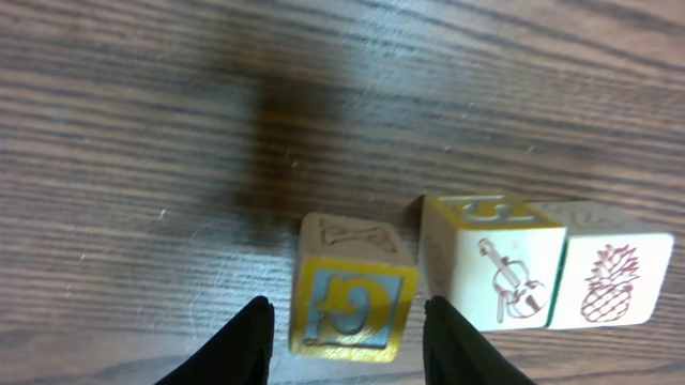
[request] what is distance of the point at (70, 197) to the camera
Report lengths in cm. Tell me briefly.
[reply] Close to 10.2 cm.
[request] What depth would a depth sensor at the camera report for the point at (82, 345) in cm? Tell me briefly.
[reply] Estimated at 11.7 cm.
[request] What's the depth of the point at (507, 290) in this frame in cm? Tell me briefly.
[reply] About 9.1 cm from the camera.
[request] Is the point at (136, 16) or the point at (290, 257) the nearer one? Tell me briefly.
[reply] The point at (136, 16), by the look of it.
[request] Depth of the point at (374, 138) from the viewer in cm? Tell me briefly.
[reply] Estimated at 10.6 cm.
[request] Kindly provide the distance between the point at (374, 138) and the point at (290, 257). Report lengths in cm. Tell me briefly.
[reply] approx 4.7 cm
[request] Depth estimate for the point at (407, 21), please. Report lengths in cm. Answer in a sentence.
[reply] It's 9.8 cm away.
